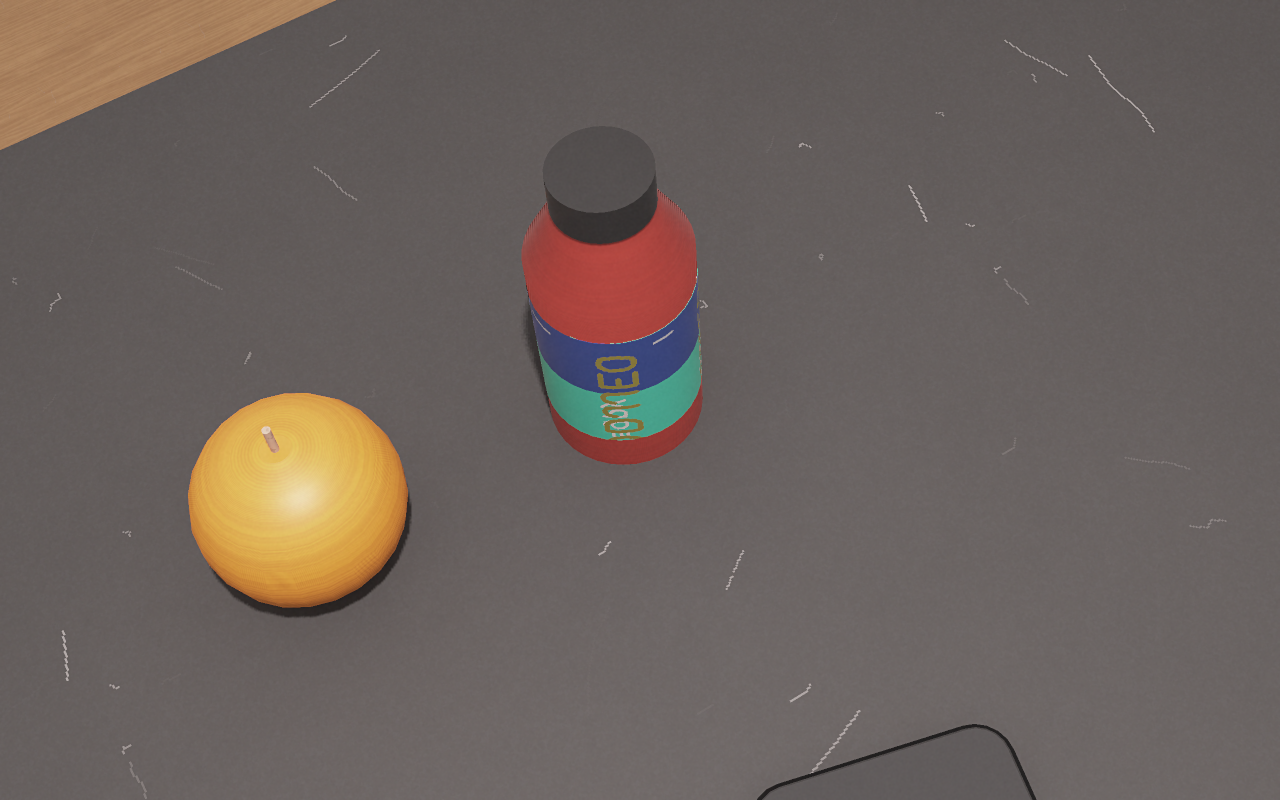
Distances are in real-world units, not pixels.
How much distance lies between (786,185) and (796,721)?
0.650 feet

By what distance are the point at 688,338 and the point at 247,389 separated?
15.7cm

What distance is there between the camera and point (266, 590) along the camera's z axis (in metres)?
0.455

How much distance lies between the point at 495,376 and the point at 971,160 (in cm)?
18.5

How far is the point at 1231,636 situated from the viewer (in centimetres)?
46.5

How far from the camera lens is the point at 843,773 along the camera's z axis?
44.1cm

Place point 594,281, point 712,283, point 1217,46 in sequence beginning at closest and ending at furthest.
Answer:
point 594,281, point 712,283, point 1217,46

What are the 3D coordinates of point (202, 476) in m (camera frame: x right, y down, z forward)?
(-0.124, 0.022, 0.455)

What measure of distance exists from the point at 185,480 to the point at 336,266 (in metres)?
0.093

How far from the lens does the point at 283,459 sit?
44.7 cm

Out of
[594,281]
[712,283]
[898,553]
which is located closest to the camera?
[594,281]

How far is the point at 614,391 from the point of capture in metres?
0.472

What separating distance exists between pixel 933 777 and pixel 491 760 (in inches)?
4.87

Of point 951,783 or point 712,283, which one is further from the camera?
point 712,283

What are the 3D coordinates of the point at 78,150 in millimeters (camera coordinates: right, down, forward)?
(-207, -92, 593)

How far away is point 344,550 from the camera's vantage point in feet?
1.479

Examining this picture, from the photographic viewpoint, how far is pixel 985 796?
1.430 ft

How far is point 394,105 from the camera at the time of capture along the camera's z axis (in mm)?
596

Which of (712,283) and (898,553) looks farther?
(712,283)

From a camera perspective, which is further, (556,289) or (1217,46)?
(1217,46)

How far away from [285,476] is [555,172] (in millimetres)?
113

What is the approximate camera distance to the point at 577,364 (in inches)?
18.27

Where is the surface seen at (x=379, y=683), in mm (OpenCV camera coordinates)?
(-76, 83, 472)
